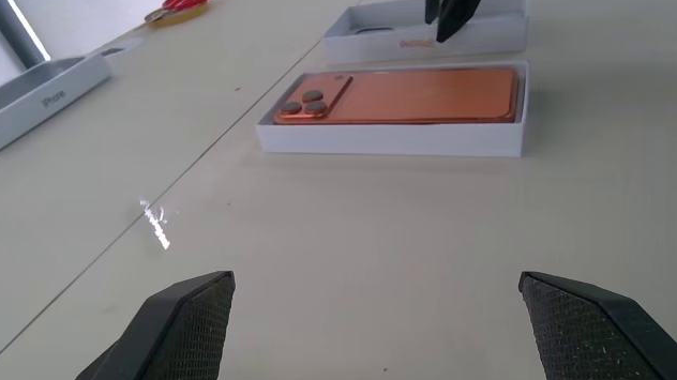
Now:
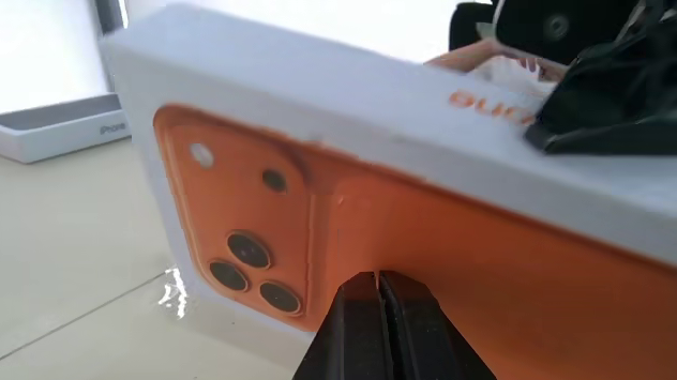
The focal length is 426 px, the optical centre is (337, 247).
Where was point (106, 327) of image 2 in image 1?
[142, 241]
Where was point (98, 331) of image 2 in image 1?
[137, 245]
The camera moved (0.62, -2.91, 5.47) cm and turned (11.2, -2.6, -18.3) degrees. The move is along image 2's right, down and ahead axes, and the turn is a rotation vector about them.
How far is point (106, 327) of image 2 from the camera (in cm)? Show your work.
Same point in image 1: (142, 241)
Lens distortion: small
Without the rotation = (142, 241) rotated by (-11.2, 2.6, 18.3) degrees = (163, 266)
Disparity in y = 266 − 327 = -61 px
Pixels from centre = 266 − 247 = 19 px
Depth = (focal length × move down − pixels from centre × move ahead) ÷ disparity = (426 × (-2.91) − 19 × 5.47) ÷ (-61) = (-1239.66 − 103.93) ÷ (-61) = -1343.59 ÷ (-61) = 22.0 cm
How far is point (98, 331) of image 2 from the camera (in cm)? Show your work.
Same point in image 1: (137, 245)
Lens distortion: small
Without the rotation = (137, 245) rotated by (-11.2, 2.6, 18.3) degrees = (157, 268)
Disparity in y = 268 − 331 = -63 px
Pixels from centre = 268 − 247 = 21 px
Depth = (focal length × move down − pixels from centre × move ahead) ÷ disparity = (426 × (-2.91) − 21 × 5.47) ÷ (-63) = (-1239.66 − 114.87) ÷ (-63) = -1354.53 ÷ (-63) = 21.5 cm
